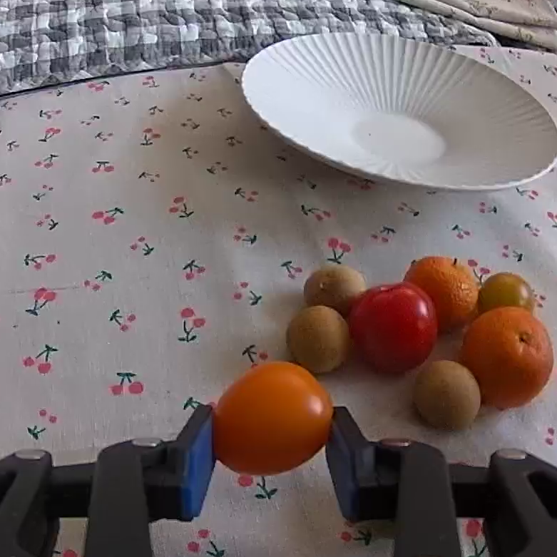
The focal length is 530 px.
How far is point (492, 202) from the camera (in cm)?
31.9
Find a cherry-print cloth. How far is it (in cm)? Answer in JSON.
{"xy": [59, 269], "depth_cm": 26.3}
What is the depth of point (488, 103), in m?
0.36
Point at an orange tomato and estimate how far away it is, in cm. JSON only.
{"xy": [273, 417], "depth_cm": 14.1}
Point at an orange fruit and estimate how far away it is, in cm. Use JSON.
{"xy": [507, 349], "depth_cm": 20.2}
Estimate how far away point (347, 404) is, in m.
0.22
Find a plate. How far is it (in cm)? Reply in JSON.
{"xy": [384, 108], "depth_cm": 37.5}
